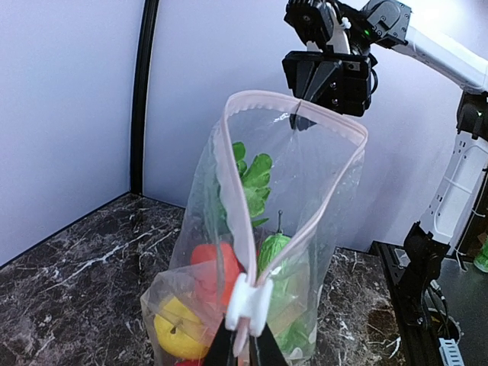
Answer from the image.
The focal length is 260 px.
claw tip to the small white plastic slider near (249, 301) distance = 2.9 cm
